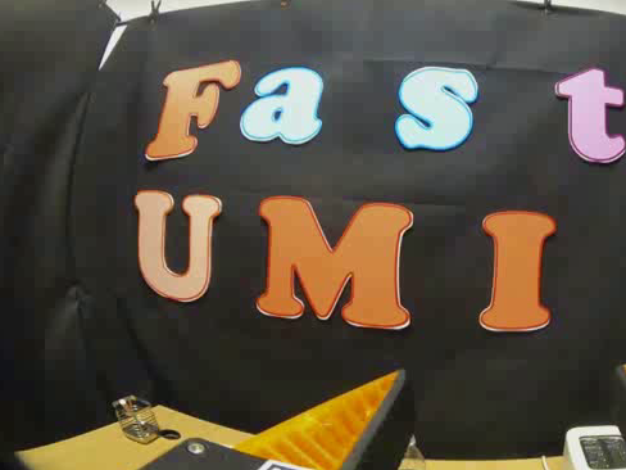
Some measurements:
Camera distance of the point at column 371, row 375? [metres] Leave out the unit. 0.870
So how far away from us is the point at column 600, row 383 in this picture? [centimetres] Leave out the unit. 71.4
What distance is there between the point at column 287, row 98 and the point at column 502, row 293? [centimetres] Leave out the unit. 74.8
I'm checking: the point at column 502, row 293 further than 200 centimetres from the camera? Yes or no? No
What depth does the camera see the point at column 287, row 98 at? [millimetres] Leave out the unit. 1015
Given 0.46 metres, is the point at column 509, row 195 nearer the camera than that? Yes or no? No
